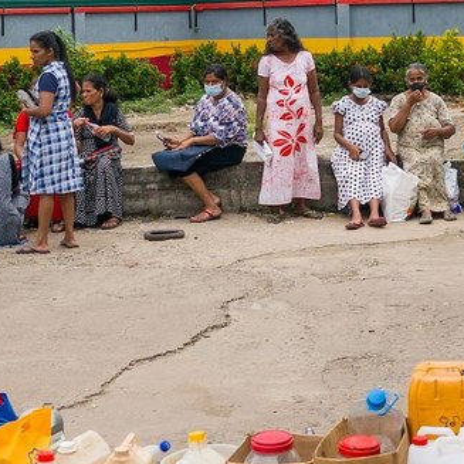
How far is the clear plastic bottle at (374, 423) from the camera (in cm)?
455.9
